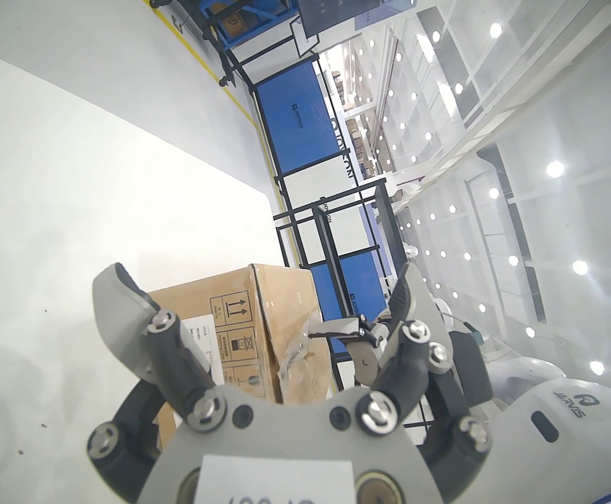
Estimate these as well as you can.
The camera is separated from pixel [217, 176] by 54 cm.
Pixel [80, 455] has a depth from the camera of 18 cm.
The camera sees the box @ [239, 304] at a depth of 24 cm.
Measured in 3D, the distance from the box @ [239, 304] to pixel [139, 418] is 17 cm.
